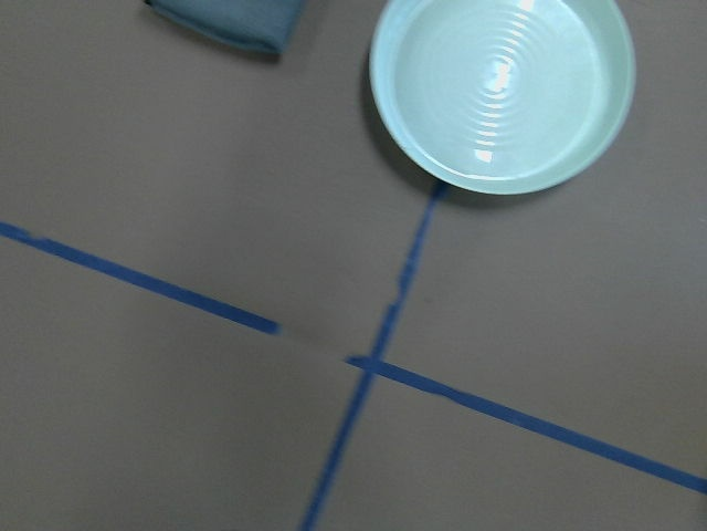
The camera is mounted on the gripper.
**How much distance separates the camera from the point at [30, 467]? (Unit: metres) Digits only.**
0.357

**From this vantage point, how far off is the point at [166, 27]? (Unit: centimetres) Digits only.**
37.9

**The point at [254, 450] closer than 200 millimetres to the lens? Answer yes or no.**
No

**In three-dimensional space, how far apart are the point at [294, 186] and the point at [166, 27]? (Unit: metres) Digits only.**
0.153

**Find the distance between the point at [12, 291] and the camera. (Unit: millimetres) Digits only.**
365

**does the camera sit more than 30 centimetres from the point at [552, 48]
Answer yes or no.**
Yes

